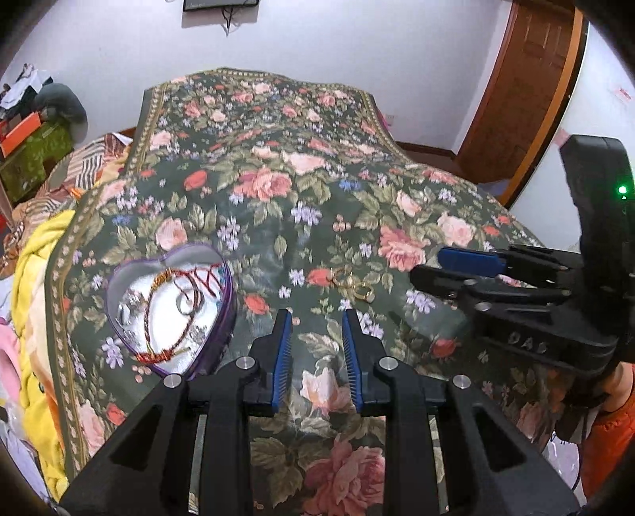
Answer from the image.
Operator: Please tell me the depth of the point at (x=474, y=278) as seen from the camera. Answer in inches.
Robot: 4.9
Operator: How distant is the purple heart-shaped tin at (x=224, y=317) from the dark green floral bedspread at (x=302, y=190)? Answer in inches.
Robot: 6.0
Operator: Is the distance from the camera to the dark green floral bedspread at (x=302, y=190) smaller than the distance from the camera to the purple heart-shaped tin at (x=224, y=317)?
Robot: no
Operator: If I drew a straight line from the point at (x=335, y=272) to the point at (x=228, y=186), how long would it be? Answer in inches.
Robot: 5.4
